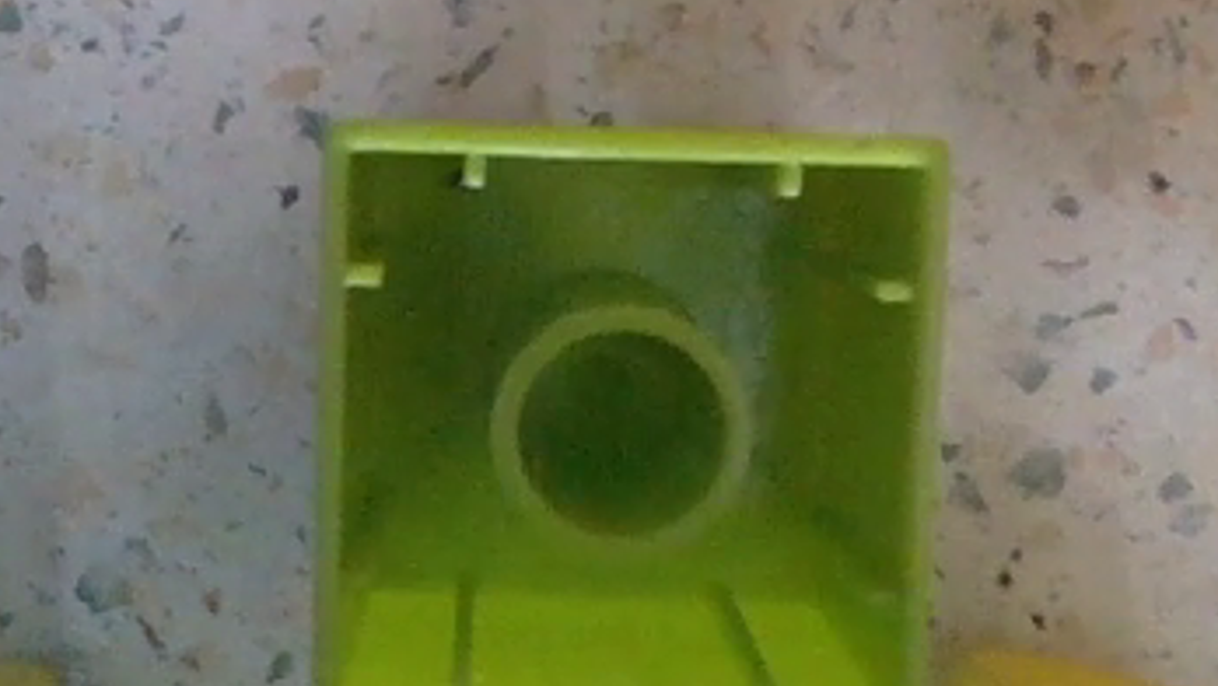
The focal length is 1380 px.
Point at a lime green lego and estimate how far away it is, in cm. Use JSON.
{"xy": [631, 362], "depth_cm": 8.6}
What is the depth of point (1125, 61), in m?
0.090
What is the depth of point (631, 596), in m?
0.084
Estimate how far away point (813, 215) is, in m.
0.085
